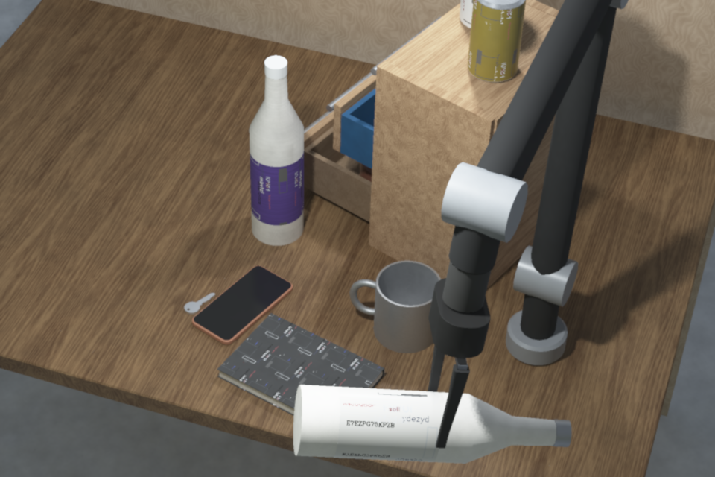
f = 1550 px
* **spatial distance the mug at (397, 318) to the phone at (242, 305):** 0.8 feet
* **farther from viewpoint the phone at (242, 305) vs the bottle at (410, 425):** the phone
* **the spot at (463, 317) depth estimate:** 5.2 feet
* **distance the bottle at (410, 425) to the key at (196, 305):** 1.9 feet
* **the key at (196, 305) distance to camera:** 7.0 feet
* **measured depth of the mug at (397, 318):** 6.7 feet
